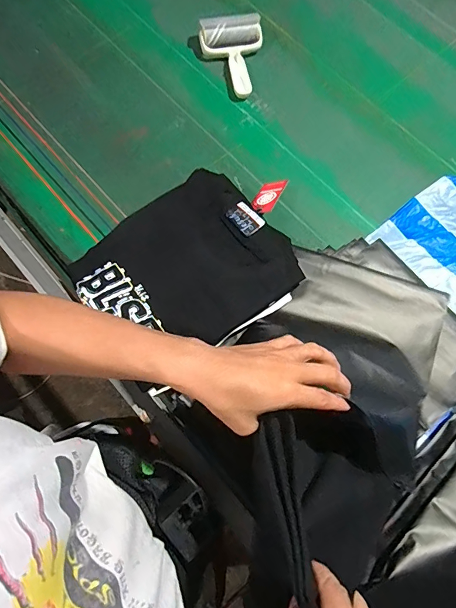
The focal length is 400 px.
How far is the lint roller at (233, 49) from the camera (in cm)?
75.2
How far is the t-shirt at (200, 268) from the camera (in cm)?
58.0
